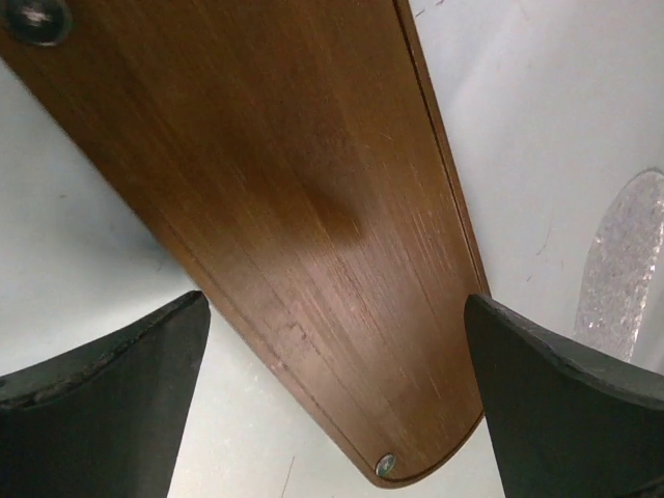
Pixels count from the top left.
point (47,376) depth estimate: 8.2 centimeters
point (132,420) distance from point (47,376): 2.2 centimeters
farther item, point (94,473) vs point (400,320): point (400,320)
depth reading for point (132,420): 9.7 centimeters
point (151,21) / point (94,473) distance: 10.8 centimeters
depth offset point (333,38) relative to point (151,21): 3.1 centimeters
